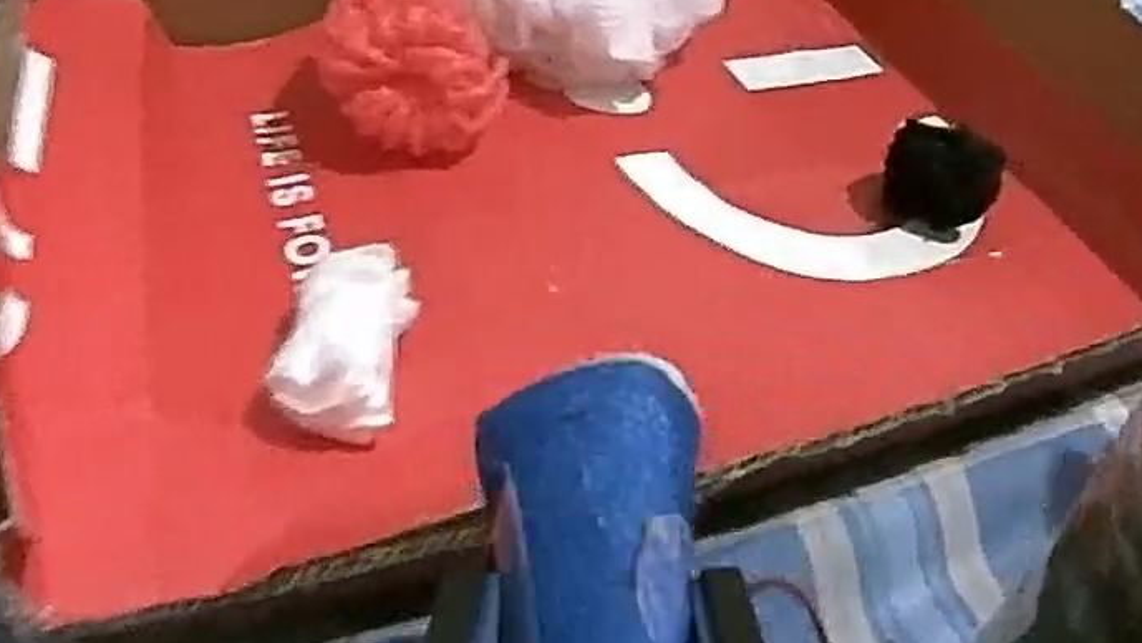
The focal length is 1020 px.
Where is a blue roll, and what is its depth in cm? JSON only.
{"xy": [584, 459], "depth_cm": 12.4}
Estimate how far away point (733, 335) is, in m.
0.281
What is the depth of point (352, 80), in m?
0.298
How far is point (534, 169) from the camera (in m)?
0.324
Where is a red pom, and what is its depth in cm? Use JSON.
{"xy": [408, 62], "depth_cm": 29.9}
